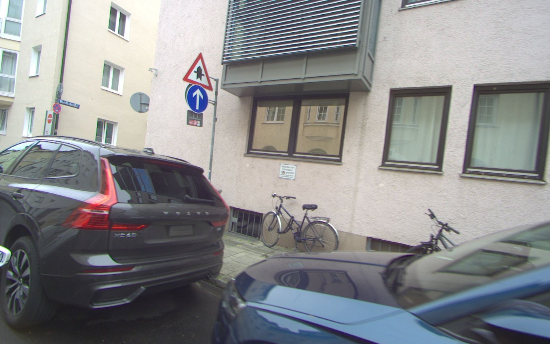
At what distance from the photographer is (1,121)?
52.2 ft

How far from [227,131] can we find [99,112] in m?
10.7

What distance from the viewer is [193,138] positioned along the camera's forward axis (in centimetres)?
725

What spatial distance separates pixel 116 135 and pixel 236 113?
11.2 meters

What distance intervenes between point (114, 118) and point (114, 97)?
3.38 feet

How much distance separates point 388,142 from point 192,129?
15.4 feet

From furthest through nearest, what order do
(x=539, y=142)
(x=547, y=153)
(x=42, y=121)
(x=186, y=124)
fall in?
(x=42, y=121) → (x=186, y=124) → (x=539, y=142) → (x=547, y=153)

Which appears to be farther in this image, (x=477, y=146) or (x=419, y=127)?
(x=419, y=127)

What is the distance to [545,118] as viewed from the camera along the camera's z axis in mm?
3899

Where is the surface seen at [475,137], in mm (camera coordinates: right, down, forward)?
(3046, -624, 4325)

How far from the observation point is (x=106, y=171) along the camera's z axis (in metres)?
2.35

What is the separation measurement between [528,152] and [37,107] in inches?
678

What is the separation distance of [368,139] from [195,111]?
369cm

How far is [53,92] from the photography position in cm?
1216

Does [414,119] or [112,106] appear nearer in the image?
[414,119]

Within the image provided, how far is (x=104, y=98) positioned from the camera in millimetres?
14092

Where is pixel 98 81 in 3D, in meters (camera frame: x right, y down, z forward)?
(-8.66, -4.58, 13.77)

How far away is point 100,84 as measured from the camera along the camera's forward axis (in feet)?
45.5

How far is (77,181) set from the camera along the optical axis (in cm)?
230

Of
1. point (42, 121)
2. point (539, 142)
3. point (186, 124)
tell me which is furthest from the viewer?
point (42, 121)

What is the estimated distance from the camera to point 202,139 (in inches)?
278

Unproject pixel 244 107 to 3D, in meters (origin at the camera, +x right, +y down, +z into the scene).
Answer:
(-0.75, -1.61, 6.56)

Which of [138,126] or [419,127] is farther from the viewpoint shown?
[138,126]
